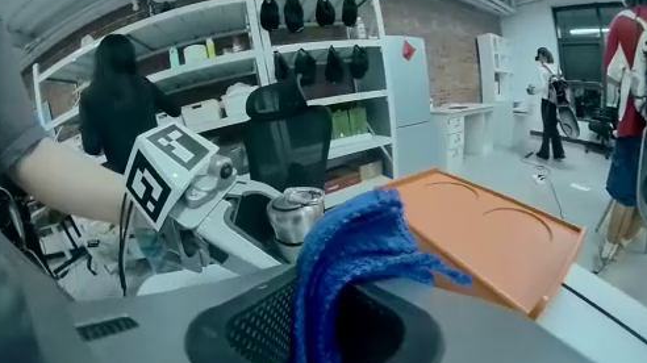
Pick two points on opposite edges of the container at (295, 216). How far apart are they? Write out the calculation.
True size ≈ 5.8 cm
Edges: (276, 239), (309, 187)
Size in pixels = √((309 − 276)² + (239 − 187)²) = 62 px
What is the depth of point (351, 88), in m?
2.093
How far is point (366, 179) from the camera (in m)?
1.932
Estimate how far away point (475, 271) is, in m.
0.132
